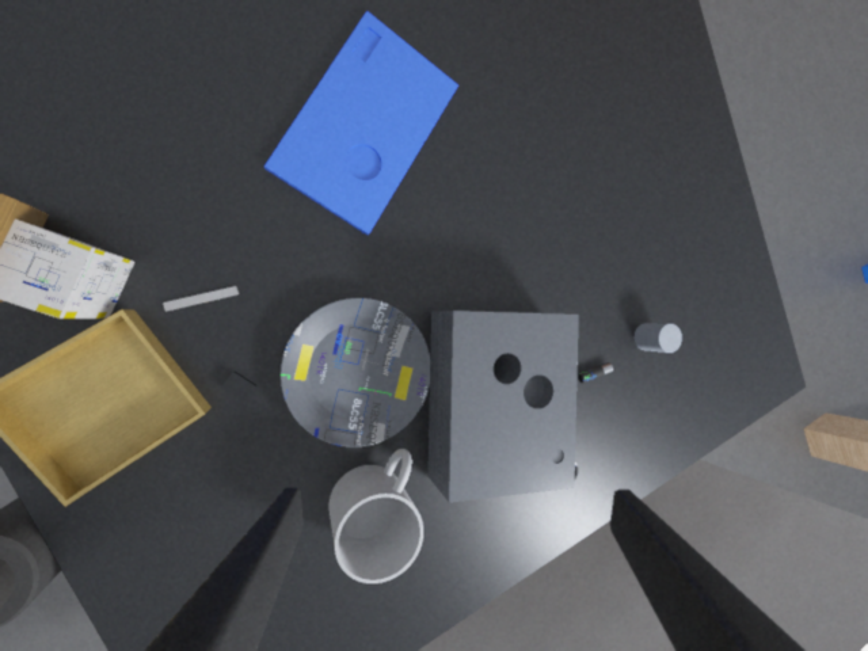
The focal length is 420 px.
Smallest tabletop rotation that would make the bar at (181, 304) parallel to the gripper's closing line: 16 deg
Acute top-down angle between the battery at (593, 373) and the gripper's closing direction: 17 deg
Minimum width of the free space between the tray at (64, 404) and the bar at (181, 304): 2.3 cm
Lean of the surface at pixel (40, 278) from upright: 90 deg
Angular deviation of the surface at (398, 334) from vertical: 59 deg
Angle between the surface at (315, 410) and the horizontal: 32 deg
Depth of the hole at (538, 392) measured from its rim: 2.0 cm
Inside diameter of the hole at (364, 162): 4.1 cm
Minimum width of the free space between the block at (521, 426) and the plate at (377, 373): 0.6 cm
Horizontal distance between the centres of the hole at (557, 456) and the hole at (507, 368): 12.3 cm
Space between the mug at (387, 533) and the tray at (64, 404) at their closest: 16.1 cm
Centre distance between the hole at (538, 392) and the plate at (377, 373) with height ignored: 19.5 cm
